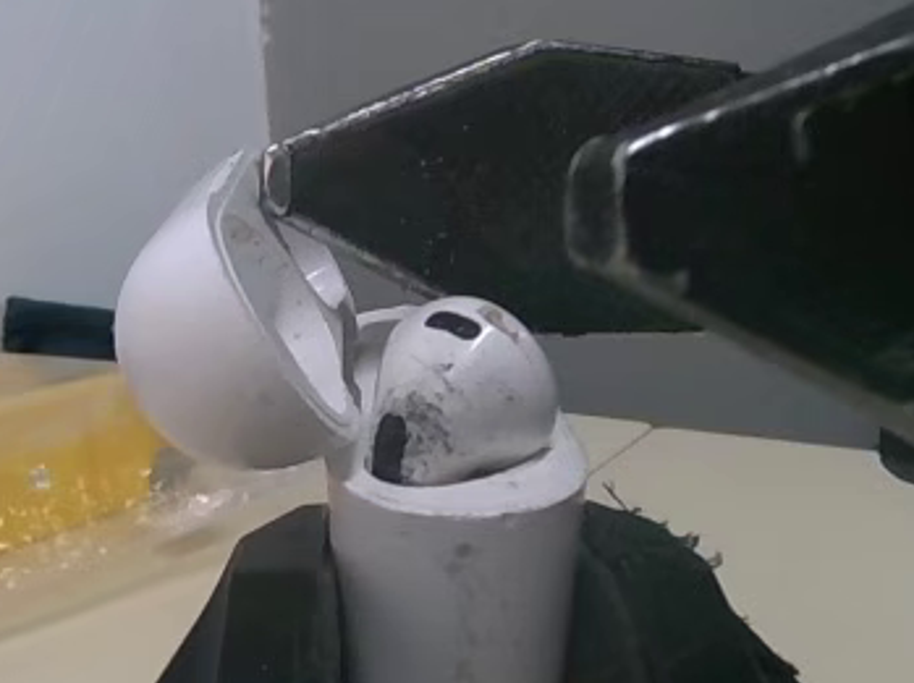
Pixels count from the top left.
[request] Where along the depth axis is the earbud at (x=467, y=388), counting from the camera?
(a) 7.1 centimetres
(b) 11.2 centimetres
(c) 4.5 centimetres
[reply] (a)
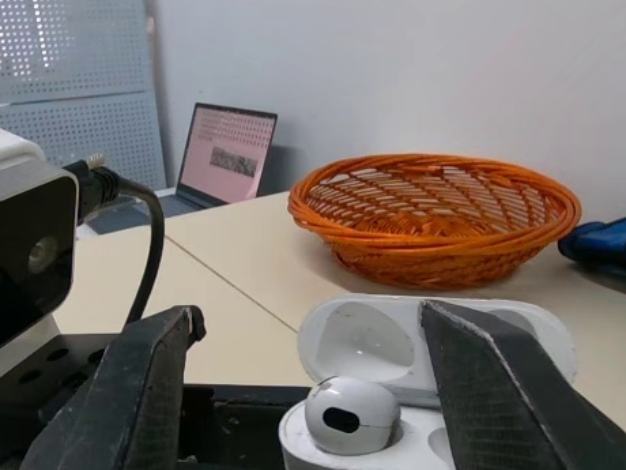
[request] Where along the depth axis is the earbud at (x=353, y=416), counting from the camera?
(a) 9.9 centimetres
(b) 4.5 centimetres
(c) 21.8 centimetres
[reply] (a)
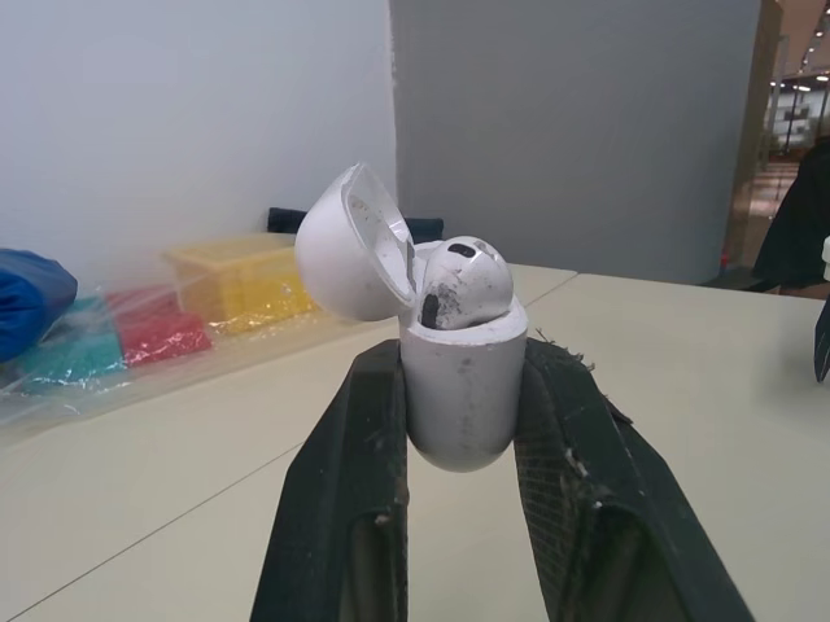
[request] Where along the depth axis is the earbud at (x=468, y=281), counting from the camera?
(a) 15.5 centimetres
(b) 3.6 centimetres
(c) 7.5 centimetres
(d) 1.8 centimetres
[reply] (c)
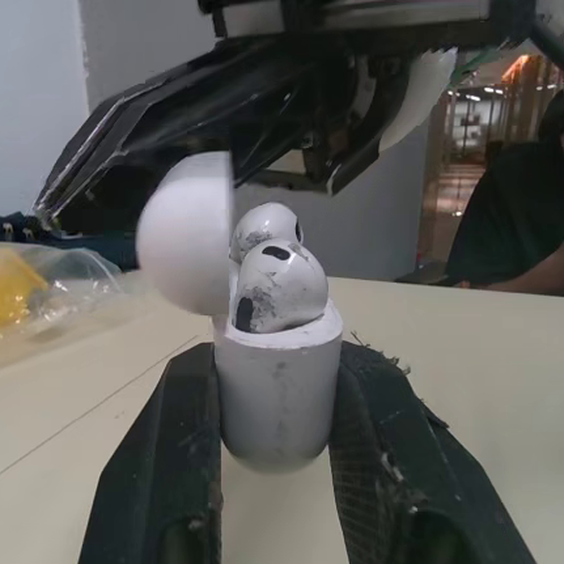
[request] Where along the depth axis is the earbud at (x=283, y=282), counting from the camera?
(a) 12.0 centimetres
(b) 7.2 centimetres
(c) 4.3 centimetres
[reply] (b)
